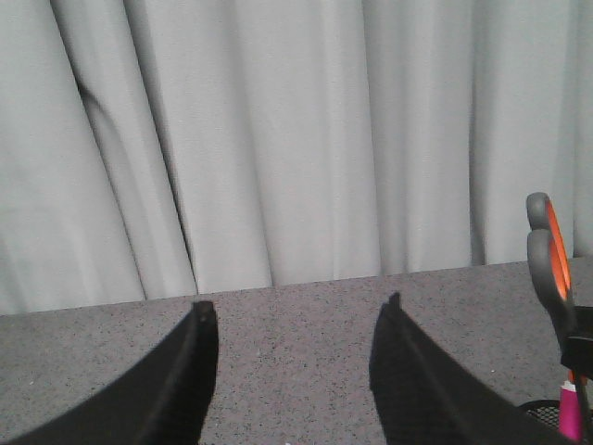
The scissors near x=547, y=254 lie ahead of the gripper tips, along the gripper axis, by 13.5 cm.
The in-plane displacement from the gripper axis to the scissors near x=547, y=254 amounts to 14.4 cm to the right and 4.6 cm down.
